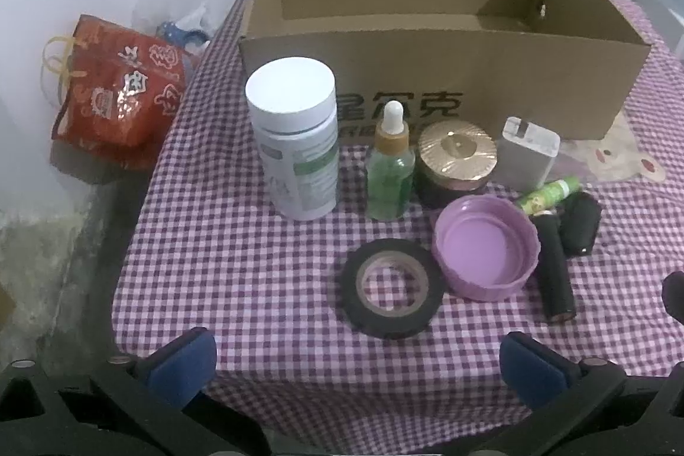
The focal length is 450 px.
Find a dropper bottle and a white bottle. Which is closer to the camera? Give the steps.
Dropper bottle: pixel (391, 161), depth: about 26.1 cm
White bottle: pixel (292, 95), depth: about 22.9 cm
Comparison: 22.9 < 26.1
Closer to the camera: white bottle
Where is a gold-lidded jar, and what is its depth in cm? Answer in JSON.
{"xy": [456, 151], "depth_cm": 28.8}
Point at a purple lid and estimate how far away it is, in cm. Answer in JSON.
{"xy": [486, 247], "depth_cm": 29.4}
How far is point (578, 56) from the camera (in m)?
0.275
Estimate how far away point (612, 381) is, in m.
0.079
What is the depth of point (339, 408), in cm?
27.1
